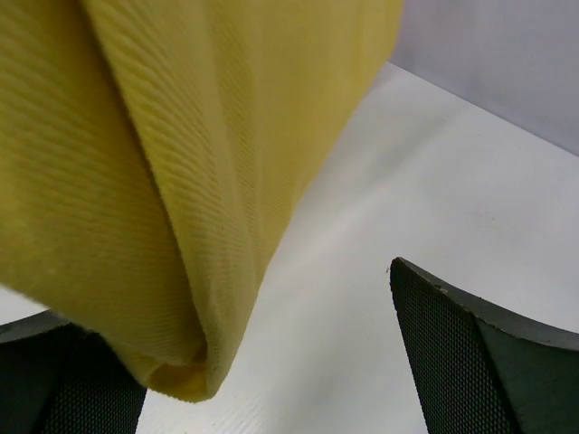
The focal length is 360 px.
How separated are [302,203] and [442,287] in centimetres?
32.7

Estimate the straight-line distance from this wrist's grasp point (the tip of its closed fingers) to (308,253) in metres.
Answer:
0.247

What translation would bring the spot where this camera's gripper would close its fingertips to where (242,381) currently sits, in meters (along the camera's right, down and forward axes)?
(-0.038, 0.124, 0.168)

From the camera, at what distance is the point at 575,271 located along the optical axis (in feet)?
1.218

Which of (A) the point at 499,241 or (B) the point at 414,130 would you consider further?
(B) the point at 414,130

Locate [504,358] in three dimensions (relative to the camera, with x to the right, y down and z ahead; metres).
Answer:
(0.046, 0.029, 0.074)

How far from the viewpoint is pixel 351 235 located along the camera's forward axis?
0.406 meters

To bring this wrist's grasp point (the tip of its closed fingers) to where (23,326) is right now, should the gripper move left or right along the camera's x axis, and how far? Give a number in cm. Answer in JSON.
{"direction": "left", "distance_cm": 5.8}

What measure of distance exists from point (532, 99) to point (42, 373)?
0.606 metres

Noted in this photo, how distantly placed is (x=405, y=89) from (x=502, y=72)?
13.5 cm

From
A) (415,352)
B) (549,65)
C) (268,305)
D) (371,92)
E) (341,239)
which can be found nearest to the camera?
(415,352)

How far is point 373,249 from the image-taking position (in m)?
0.395

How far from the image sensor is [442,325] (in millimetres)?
103

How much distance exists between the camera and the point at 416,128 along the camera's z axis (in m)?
0.511

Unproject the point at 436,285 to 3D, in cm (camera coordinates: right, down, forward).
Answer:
(4.8, 2.1, 11.5)

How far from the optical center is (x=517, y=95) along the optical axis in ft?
1.643

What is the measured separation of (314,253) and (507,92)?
0.383 metres

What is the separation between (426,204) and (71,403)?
16.32 inches

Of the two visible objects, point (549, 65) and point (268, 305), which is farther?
point (549, 65)

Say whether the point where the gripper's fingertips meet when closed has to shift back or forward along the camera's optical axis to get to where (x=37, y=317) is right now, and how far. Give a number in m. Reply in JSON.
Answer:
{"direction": "back", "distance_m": 0.063}

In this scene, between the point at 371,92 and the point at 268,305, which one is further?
the point at 371,92

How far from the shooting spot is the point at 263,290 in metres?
0.368

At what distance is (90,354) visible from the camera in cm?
8.8

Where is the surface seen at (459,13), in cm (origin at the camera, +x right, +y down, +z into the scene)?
(24.1, -29.4, 49.8)

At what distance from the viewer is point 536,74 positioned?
1.537 ft

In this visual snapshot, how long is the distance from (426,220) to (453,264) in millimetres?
61

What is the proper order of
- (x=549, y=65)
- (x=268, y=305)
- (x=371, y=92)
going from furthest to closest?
(x=371, y=92) → (x=549, y=65) → (x=268, y=305)
